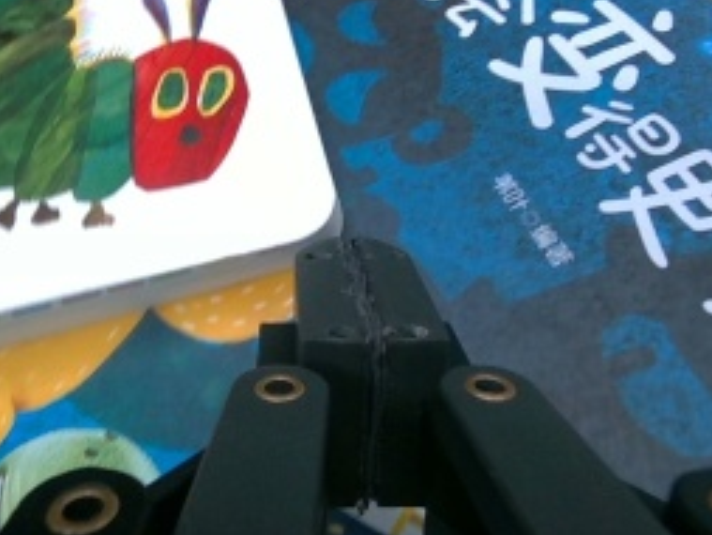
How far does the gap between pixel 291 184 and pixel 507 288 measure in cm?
4.5

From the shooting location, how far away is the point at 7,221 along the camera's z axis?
0.386 ft

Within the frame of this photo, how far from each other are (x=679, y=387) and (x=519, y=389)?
0.048m

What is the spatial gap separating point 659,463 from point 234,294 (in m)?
0.077

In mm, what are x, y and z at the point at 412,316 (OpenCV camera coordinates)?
(7, 6, 77)

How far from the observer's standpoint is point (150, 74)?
134 millimetres

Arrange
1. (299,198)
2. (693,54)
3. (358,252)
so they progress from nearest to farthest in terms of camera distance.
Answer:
1. (358,252)
2. (299,198)
3. (693,54)

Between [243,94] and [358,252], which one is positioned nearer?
[358,252]

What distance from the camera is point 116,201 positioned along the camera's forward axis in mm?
118

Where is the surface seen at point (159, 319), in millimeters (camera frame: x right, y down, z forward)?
(-39, 10, 119)

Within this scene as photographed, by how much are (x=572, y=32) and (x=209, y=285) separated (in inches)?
3.90

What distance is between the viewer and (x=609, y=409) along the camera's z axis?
0.103 metres

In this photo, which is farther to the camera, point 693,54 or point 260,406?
point 693,54

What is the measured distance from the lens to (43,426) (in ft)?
0.365

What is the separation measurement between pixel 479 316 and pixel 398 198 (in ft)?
0.098

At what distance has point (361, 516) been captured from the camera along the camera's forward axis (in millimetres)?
92

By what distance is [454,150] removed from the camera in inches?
5.12

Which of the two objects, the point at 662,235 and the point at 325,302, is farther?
the point at 662,235

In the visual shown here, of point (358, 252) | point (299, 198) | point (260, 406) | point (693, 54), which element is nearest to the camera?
point (260, 406)

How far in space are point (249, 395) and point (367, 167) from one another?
74 millimetres

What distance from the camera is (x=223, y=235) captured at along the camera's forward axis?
0.370 ft

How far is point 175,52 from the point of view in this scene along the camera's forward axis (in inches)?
5.39

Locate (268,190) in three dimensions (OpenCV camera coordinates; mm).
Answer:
(-17, -15, 117)
